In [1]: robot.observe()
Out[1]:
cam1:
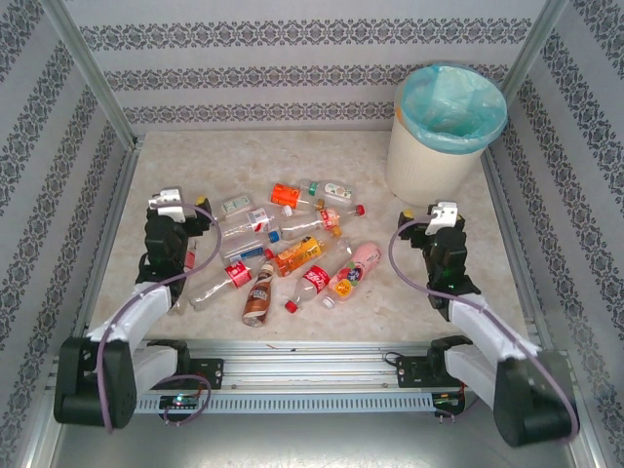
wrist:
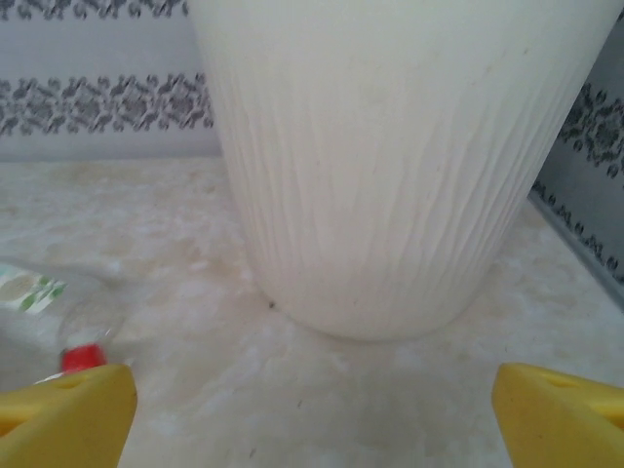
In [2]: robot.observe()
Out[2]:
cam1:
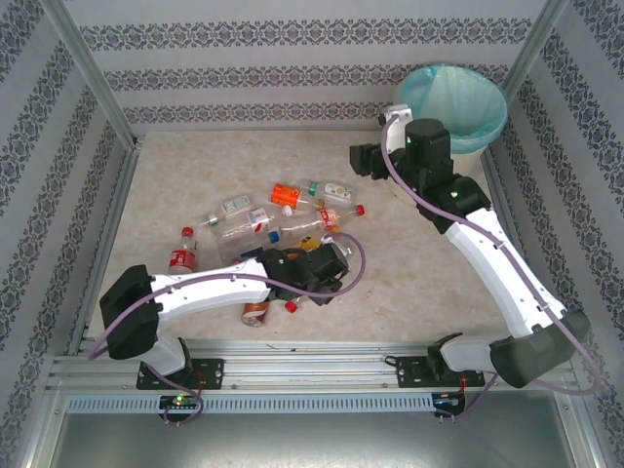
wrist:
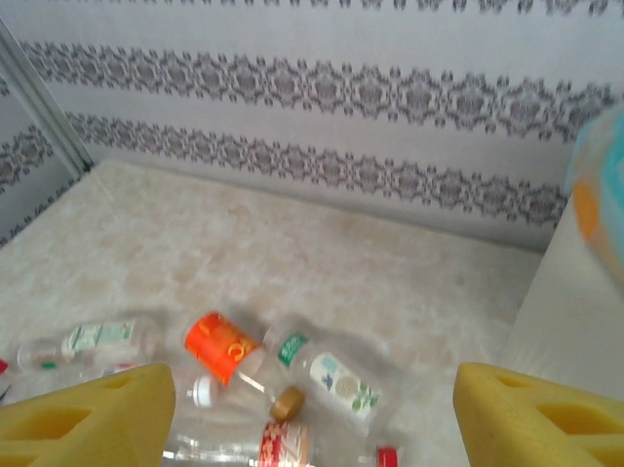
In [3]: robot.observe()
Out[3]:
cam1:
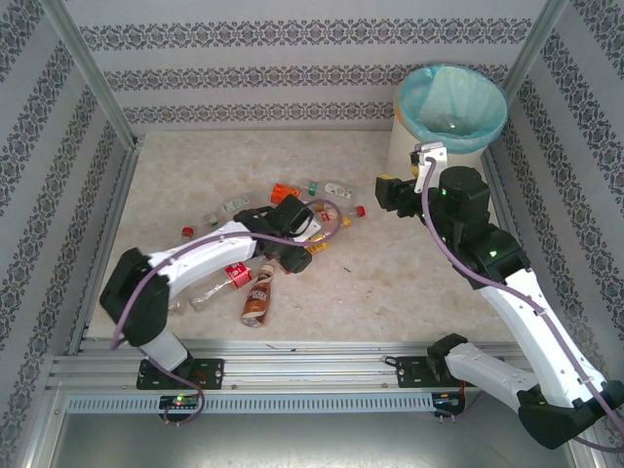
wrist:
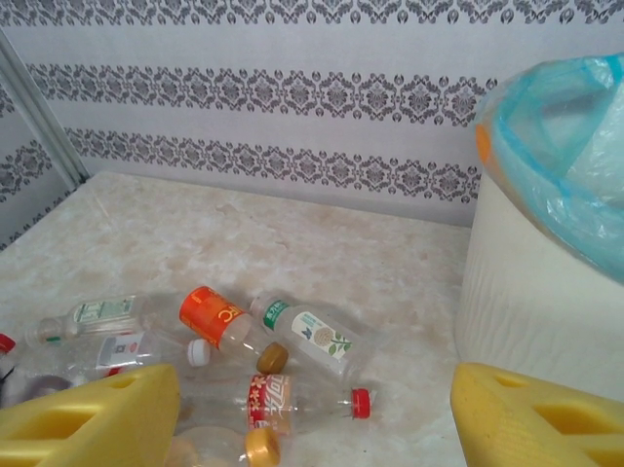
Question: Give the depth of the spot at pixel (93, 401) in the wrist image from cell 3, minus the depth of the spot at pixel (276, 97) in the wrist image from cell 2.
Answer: -46.9 cm

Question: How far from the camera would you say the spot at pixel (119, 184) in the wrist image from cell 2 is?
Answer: 74.2 cm

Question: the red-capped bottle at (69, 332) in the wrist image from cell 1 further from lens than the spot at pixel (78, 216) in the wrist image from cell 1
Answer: no

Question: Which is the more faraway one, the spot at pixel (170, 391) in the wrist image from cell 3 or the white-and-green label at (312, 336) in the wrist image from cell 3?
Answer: the white-and-green label at (312, 336) in the wrist image from cell 3

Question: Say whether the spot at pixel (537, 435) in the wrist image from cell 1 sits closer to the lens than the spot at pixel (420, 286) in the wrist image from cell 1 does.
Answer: yes

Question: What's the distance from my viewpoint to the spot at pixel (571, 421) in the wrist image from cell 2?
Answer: 7.1 cm

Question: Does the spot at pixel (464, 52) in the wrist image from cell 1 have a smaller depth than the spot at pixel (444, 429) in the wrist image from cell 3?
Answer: yes

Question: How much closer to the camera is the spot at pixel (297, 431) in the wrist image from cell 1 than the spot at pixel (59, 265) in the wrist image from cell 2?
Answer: 37.6 cm

